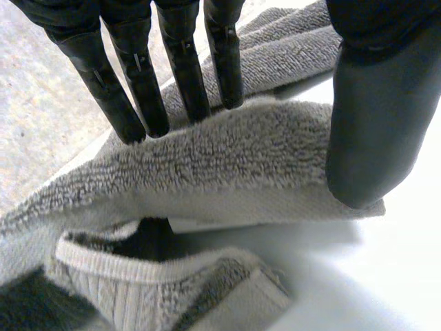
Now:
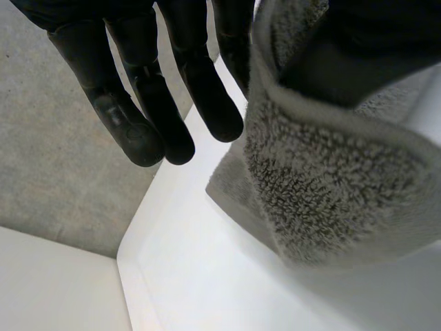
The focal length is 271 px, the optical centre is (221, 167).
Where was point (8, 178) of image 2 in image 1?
out of view
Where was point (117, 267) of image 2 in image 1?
out of view
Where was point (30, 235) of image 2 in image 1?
out of view
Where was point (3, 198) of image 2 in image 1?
out of view
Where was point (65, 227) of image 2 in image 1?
out of view
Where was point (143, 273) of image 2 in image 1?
out of view
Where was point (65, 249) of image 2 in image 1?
out of view
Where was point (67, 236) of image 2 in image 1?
out of view
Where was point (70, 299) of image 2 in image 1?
out of view
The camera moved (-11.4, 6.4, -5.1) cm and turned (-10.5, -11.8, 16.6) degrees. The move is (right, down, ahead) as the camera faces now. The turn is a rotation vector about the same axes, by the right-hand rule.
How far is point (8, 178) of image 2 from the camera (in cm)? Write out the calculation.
Same point in image 1: out of view, so can't triangulate
Depth ≈ 55.4 cm
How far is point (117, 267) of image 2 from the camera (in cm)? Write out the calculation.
Same point in image 1: out of view, so can't triangulate
Depth ≈ 62.0 cm
